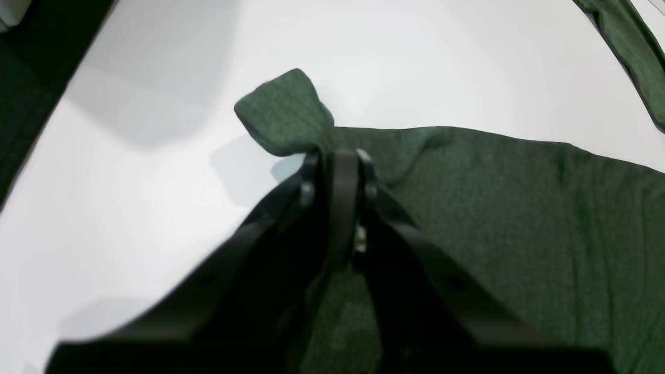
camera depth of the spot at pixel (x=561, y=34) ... 10.5 inches.
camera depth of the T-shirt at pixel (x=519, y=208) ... 7.4 inches.
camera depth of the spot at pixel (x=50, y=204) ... 5.9 inches.
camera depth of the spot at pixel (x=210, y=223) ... 6.3 inches.
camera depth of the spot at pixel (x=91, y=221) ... 5.9 inches.
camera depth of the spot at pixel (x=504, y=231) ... 7.2 inches.
